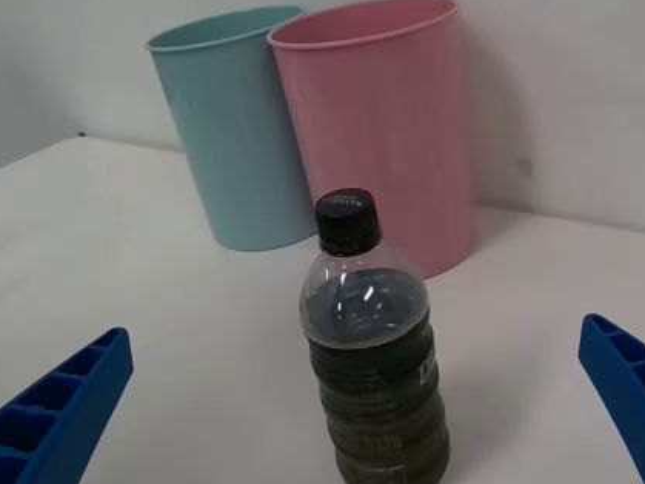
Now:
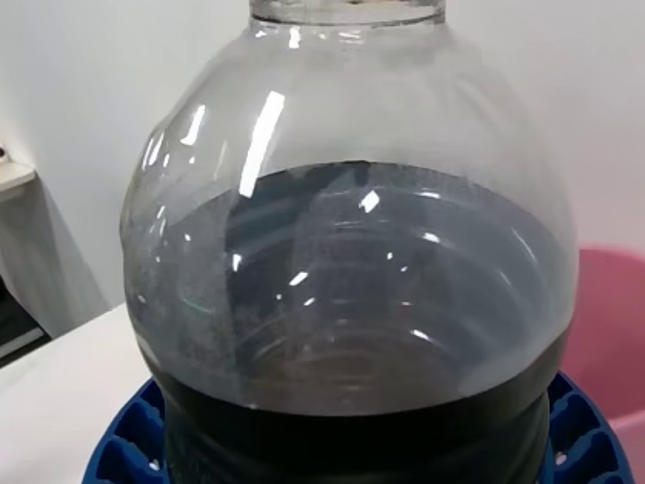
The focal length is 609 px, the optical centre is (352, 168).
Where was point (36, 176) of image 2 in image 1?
out of view
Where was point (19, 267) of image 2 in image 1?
out of view
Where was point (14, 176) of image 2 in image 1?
out of view
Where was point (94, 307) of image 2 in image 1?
out of view
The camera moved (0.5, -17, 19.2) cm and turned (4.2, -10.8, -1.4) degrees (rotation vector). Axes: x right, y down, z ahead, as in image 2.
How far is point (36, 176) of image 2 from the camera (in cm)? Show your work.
Match in image 1: out of view, so can't triangulate
Depth by eye ≈ 144.4 cm
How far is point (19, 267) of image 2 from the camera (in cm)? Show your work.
Match in image 1: out of view, so can't triangulate
Depth by eye ≈ 208.7 cm
